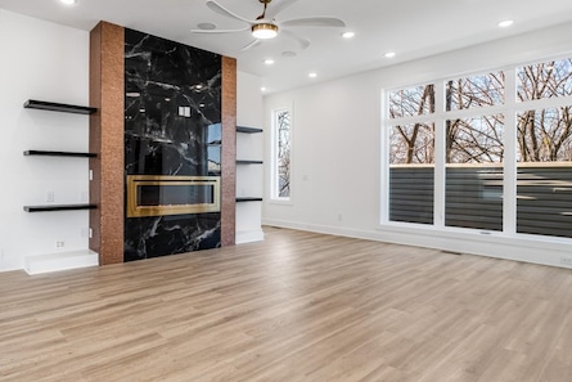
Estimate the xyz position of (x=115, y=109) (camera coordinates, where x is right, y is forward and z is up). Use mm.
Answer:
(-2238, 4569, 1057)

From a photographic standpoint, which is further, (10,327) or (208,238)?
(208,238)

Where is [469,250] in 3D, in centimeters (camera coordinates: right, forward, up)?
(275, 609, -89)

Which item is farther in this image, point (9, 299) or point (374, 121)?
point (374, 121)

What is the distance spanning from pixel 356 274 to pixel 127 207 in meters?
3.03

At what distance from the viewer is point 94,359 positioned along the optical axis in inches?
86.8

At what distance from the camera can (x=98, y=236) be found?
14.9 feet

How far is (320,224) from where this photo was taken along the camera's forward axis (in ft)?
26.1

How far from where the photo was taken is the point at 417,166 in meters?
6.81

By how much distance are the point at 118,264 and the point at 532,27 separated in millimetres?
6338

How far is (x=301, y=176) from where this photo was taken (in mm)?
8286

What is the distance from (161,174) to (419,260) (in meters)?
3.83

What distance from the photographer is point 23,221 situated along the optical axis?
13.8ft

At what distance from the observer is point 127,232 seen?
4742 millimetres

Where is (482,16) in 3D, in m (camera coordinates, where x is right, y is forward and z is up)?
(2.39, 4.86, 2.17)

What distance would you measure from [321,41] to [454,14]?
1.67 metres

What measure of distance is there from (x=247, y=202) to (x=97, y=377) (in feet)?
15.9

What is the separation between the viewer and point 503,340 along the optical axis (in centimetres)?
288

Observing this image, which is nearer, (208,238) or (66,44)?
(66,44)

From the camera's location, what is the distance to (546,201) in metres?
5.63

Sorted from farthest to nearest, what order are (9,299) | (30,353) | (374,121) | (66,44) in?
1. (374,121)
2. (66,44)
3. (9,299)
4. (30,353)

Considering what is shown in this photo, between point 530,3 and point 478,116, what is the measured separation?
186cm

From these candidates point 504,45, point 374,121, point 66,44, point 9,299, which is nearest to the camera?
point 9,299
